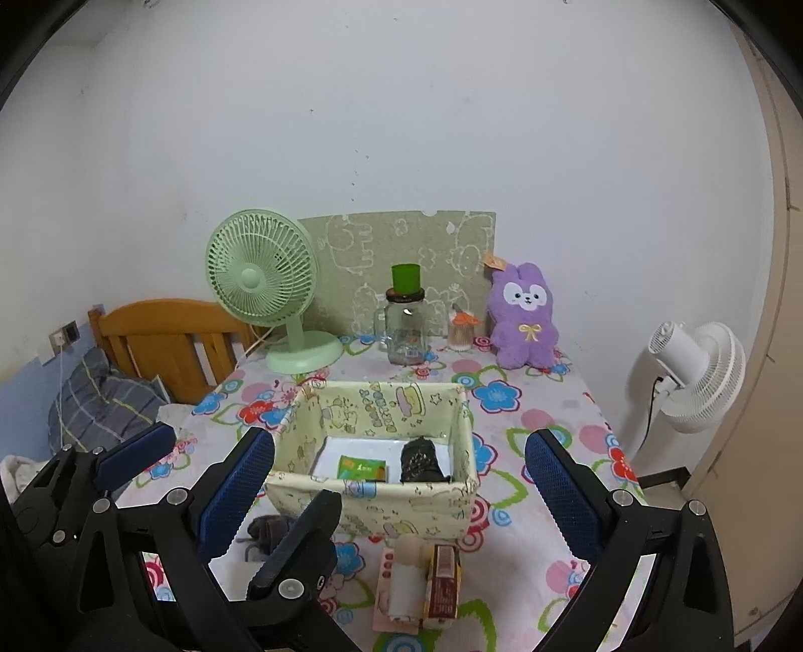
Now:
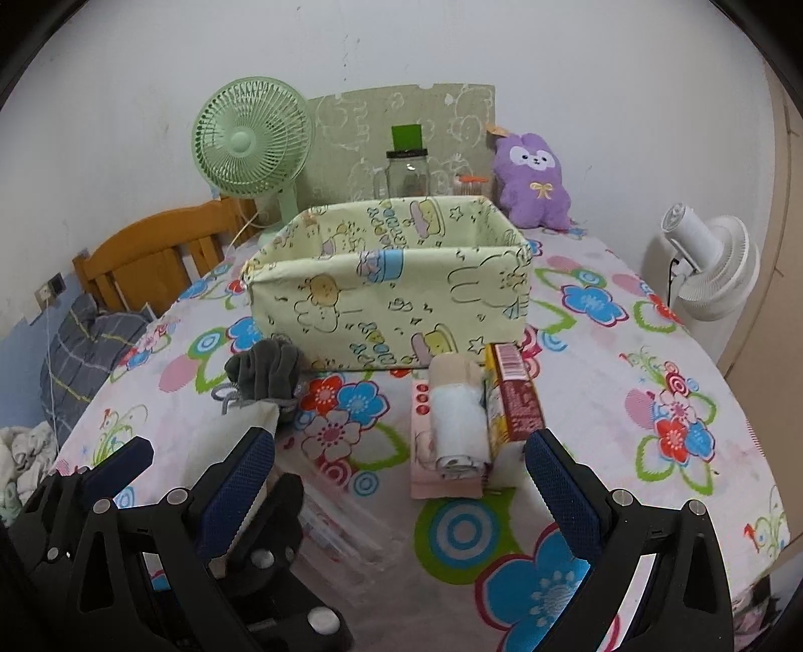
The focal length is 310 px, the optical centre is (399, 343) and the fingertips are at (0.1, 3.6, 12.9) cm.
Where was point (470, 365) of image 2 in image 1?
[423, 548]
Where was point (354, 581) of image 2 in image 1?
out of view
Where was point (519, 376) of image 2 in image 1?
[448, 575]
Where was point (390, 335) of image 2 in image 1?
[367, 522]
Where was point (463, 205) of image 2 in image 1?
[442, 392]
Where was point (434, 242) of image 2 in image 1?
[415, 421]
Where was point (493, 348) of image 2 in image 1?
[436, 549]
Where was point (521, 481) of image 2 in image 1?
[444, 628]
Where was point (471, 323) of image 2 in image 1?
[427, 520]
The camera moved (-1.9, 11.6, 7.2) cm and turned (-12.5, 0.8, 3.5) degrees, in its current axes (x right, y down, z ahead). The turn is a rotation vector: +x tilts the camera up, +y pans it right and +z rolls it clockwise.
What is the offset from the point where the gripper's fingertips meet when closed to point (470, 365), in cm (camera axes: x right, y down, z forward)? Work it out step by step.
Match in image 1: (423, 548)
Lens distortion: too large to triangulate
Depth by eye ≈ 20.4 cm
Right of the camera = (x − centre x) × depth ÷ focal length = (470 − 399) × 20.4 ÷ 310 = 4.7 cm
Down from the camera = (y − centre y) × depth ÷ focal length = (365 − 343) × 20.4 ÷ 310 = 1.4 cm
From the fingertips = (right, down, depth) − fingertips = (4.7, 1.4, 20.4) − (0.1, 3.6, 12.9) = (4.6, -2.2, 7.5) cm
Is that point where the fingertips would close? no
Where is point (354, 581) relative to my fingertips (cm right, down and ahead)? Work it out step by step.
Match in image 1: out of view, so can't triangulate
Depth by eye ≈ 12.0 cm
Right of the camera ≈ -2.2 cm
Down from the camera ≈ 11.9 cm
From the fingertips = (right, down, depth) − fingertips = (-2.2, 11.9, 12.0) − (0.1, 3.6, 12.9) = (-2.3, 8.3, -0.9) cm
Is that point where the fingertips would close? no
